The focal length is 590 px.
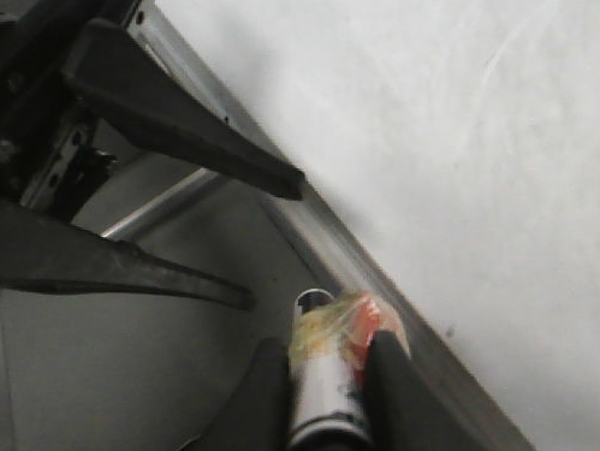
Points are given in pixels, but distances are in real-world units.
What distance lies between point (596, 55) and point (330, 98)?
0.348 ft

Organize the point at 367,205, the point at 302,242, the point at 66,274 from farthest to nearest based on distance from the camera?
1. the point at 302,242
2. the point at 367,205
3. the point at 66,274

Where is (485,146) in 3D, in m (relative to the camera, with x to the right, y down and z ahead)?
(0.063, -0.027, 0.197)

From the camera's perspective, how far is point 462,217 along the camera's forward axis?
20.7 cm

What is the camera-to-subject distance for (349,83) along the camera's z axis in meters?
0.236

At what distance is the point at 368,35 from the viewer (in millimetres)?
225

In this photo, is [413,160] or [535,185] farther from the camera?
[413,160]

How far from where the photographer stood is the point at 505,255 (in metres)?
0.197

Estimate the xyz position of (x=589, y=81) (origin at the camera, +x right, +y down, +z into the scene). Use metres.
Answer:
(0.085, -0.042, 0.171)

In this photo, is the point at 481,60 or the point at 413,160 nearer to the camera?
the point at 481,60

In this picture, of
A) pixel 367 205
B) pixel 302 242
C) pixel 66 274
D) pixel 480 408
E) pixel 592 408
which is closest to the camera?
pixel 66 274

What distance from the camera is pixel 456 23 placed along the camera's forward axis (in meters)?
0.198

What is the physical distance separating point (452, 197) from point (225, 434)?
150 mm

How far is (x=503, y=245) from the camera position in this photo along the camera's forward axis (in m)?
0.197

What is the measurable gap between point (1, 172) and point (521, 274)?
16.3cm

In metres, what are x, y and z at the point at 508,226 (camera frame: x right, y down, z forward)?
(0.069, 0.000, 0.195)

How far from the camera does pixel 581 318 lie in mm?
181

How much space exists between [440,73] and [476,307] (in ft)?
0.273

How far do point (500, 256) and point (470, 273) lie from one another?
0.014m

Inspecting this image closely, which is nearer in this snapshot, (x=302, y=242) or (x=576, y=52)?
(x=576, y=52)

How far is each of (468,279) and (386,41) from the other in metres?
0.093

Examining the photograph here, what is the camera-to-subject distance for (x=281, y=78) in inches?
10.45

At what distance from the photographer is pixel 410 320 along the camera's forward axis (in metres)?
0.229
